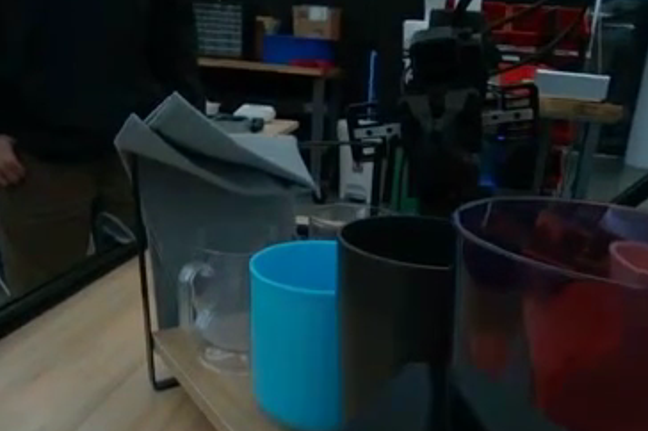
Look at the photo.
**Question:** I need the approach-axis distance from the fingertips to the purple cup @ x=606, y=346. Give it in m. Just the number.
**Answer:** 0.026

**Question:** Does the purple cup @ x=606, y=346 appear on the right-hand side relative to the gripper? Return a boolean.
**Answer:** true

